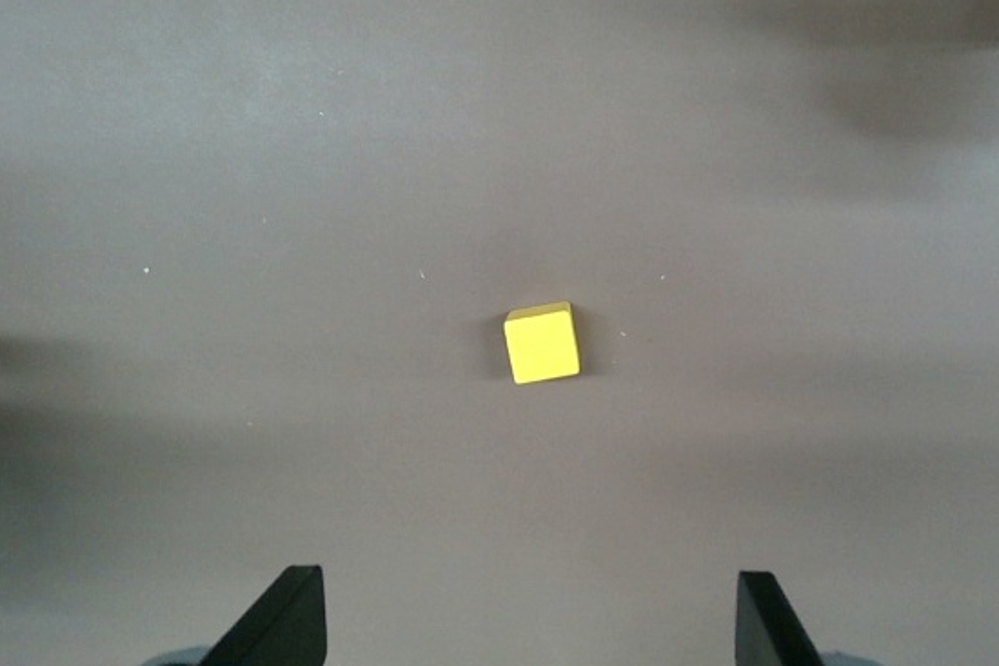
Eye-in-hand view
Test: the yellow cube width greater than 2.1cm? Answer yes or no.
Yes.

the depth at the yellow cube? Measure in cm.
Roughly 52.4cm.

